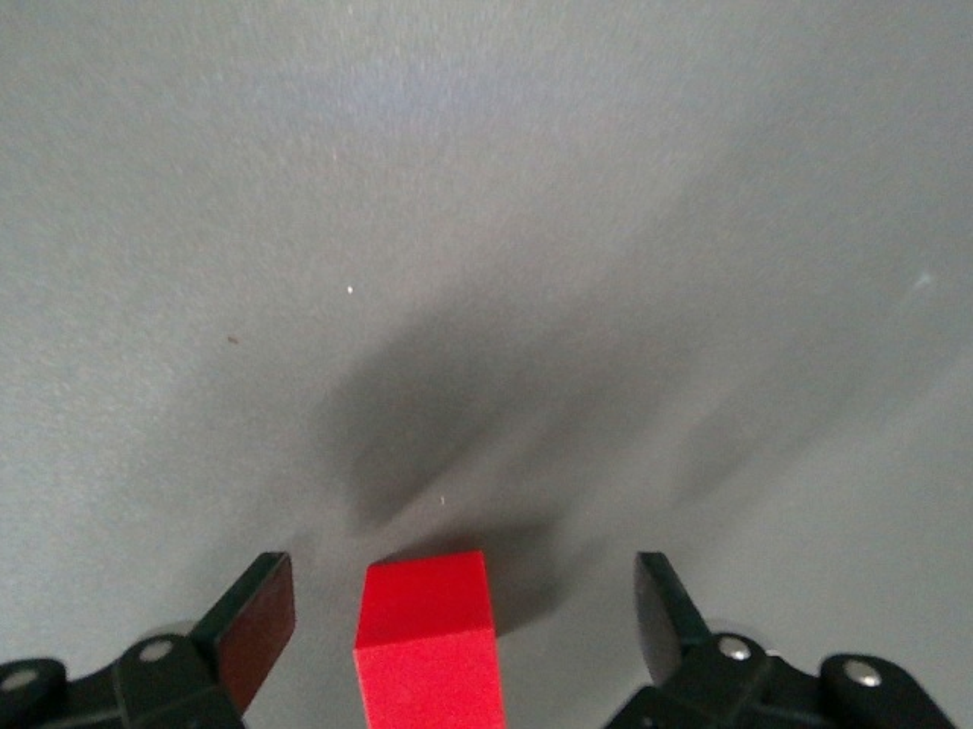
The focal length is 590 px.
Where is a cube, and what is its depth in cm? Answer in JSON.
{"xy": [429, 640], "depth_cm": 13.8}
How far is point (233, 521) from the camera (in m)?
0.170
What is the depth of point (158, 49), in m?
0.138
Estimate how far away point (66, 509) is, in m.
0.163
